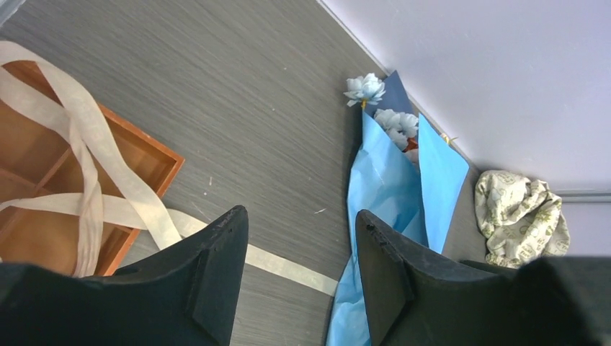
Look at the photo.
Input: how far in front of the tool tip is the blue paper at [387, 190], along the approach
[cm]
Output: 22.9 centimeters
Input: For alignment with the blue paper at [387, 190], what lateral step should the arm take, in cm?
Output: right: 13.8 centimeters
